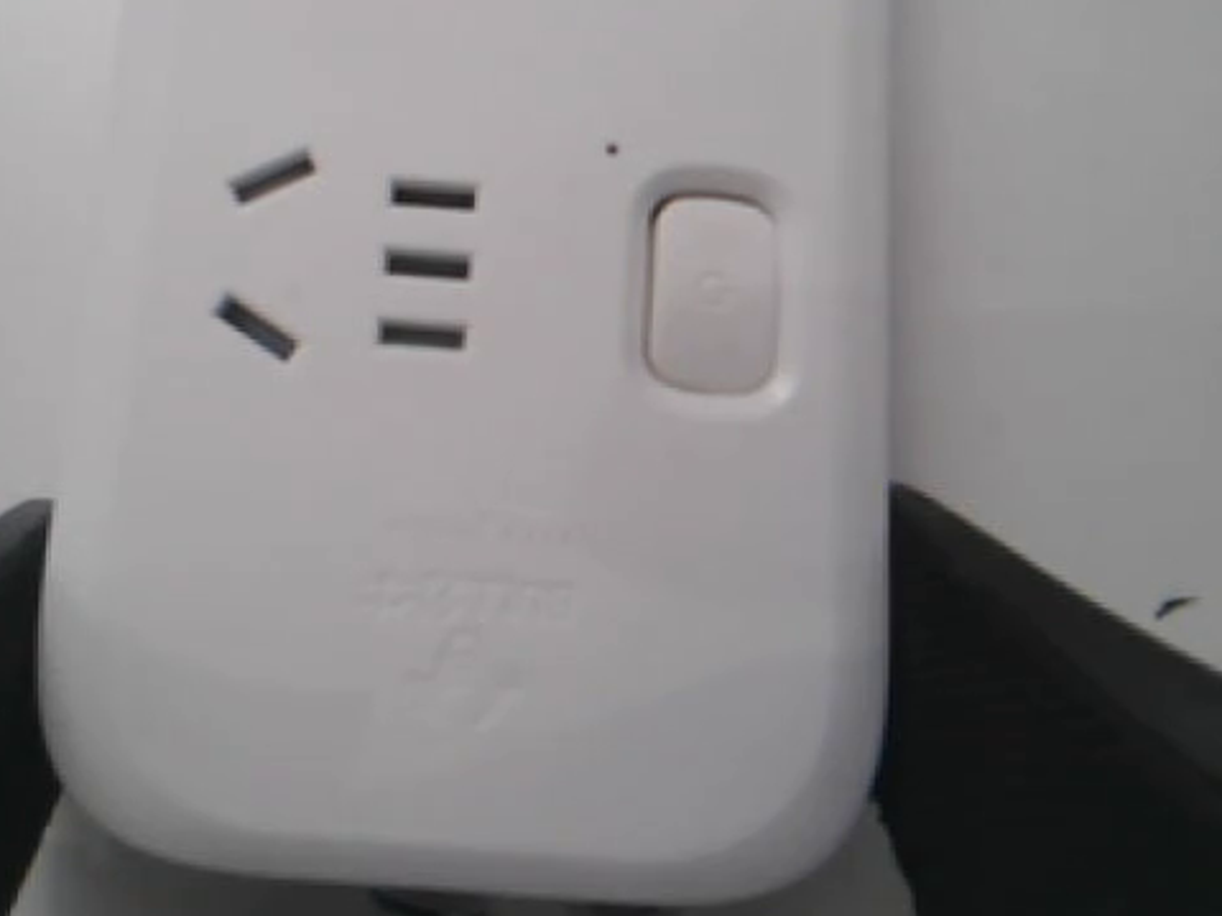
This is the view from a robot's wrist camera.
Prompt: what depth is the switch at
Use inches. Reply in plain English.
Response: It's 4.3 inches away.

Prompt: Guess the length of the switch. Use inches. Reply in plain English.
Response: My estimate is 0.7 inches.

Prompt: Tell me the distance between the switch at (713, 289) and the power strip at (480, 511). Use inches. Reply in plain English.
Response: The distance is about 1.1 inches.

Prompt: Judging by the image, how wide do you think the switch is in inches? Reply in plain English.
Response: It measures about 0.5 inches.

